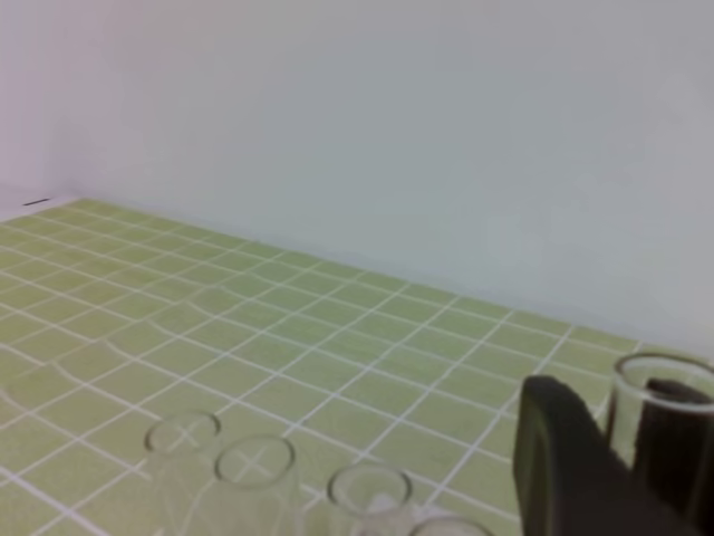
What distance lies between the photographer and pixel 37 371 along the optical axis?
0.453m

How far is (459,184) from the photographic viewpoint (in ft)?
1.814

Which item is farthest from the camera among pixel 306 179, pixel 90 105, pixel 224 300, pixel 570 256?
pixel 90 105

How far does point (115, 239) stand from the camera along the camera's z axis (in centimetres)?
70.3

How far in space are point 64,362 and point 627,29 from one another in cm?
43.5

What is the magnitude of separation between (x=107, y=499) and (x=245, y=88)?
43.2cm

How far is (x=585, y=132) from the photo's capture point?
19.02 inches

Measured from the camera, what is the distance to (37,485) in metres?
0.347

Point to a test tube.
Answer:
(659, 420)

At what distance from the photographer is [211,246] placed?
0.684 metres

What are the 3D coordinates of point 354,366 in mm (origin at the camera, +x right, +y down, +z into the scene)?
(6, 54, 462)

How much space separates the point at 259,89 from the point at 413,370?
1.086 feet

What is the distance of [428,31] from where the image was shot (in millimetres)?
526

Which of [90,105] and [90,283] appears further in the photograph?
[90,105]

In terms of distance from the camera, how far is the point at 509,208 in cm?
53.5

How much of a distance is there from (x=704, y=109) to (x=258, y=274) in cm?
37.1

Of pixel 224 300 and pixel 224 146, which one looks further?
pixel 224 146

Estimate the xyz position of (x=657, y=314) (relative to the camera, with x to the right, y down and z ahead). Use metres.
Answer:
(0.226, 0.019, 0.495)
